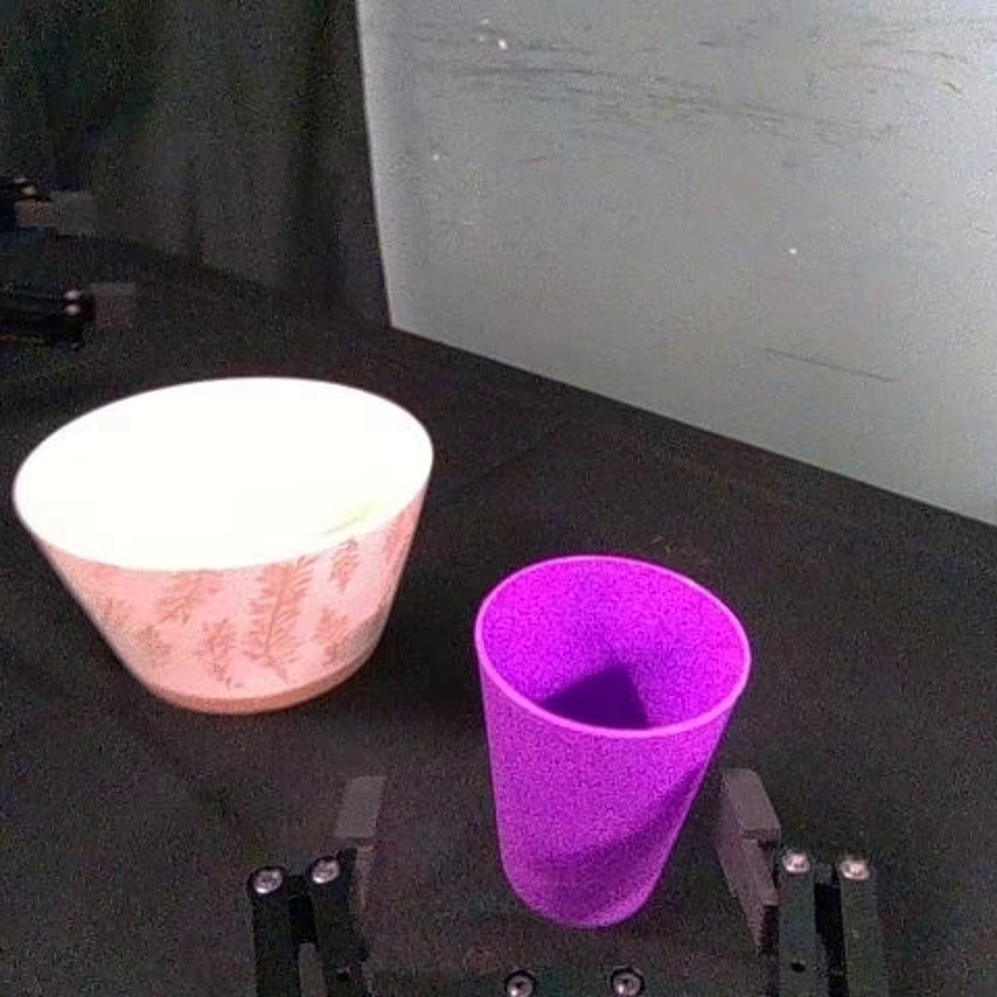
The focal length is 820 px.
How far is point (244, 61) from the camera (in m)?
0.83
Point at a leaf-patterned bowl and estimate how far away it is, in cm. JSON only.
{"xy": [227, 524], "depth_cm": 33.9}
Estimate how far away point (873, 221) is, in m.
0.66
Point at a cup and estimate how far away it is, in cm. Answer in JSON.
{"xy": [613, 665], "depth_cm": 22.9}
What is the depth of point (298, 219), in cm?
90.1
